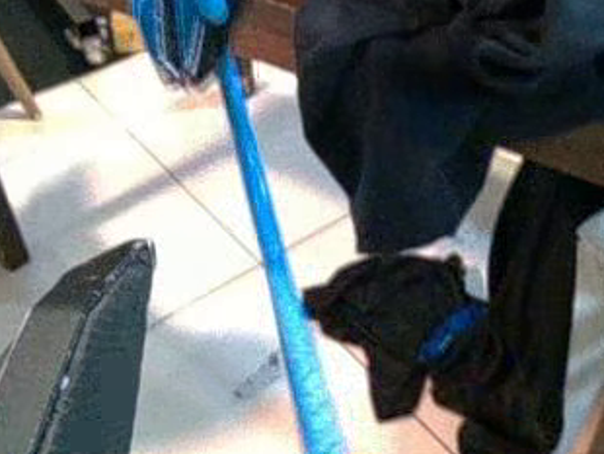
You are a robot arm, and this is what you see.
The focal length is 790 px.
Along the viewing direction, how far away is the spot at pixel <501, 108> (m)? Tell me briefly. The distance between the lens and the spot at pixel <501, 108> is 0.460 m.
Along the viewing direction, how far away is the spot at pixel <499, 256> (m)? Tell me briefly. The distance between the lens and the spot at pixel <499, 256> is 0.963 m.
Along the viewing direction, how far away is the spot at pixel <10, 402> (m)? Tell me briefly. The distance between the lens and the spot at pixel <10, 402> is 0.078 m.
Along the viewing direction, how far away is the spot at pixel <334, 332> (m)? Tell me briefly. The distance between the lens and the spot at pixel <334, 332> is 1.057 m.
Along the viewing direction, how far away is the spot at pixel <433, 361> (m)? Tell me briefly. The distance between the lens and the spot at pixel <433, 361> is 1.028 m.
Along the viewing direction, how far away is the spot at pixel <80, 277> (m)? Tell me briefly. The distance between the lens and the spot at pixel <80, 277> is 0.096 m.
